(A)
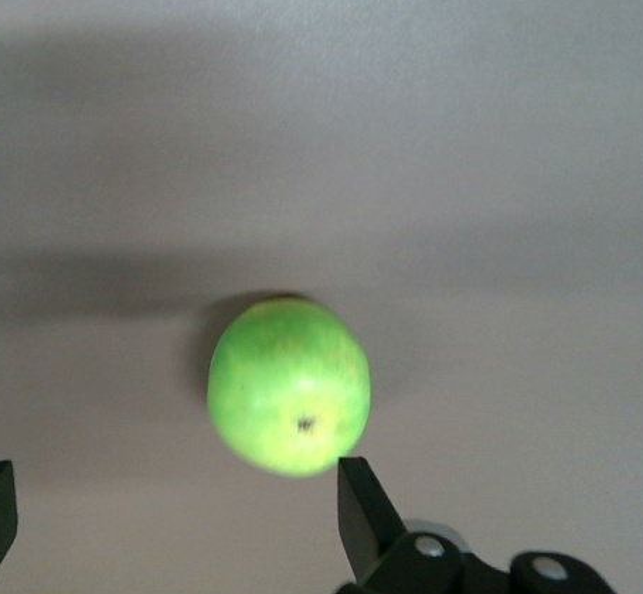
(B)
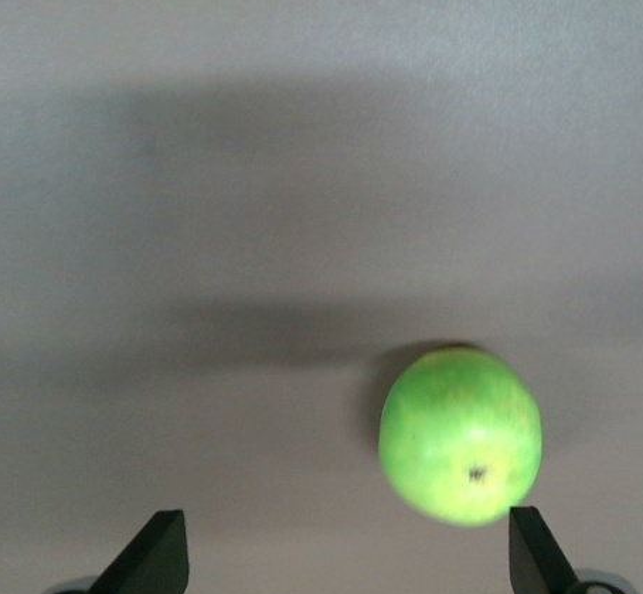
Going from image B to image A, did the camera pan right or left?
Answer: right
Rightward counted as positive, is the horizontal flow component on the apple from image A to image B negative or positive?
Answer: positive
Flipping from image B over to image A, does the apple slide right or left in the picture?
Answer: left
